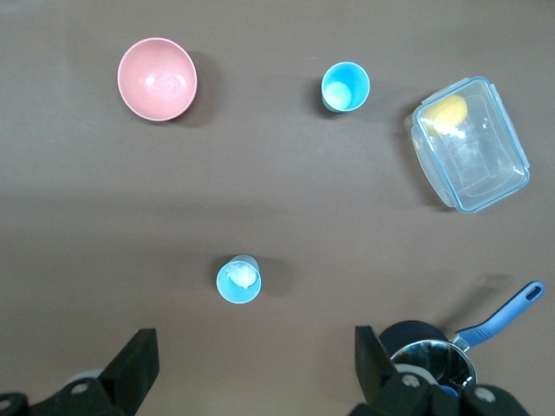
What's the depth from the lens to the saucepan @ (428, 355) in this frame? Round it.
23 inches
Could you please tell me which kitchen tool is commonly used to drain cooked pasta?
A colander
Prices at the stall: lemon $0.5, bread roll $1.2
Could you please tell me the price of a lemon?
A lemon costs $0.5.
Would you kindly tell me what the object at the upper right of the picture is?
A clear lidded container
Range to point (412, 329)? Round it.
25 inches
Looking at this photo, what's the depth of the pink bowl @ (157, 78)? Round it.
23 inches
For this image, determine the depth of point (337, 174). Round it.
25 inches
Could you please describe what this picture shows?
Several kitchen items, including a bowl, cups, a clear lidded container and a small pan, sit on a plain greyish-brown surface, with dark gripper parts at the bottom edge.
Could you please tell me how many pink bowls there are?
There is one pink bowl.
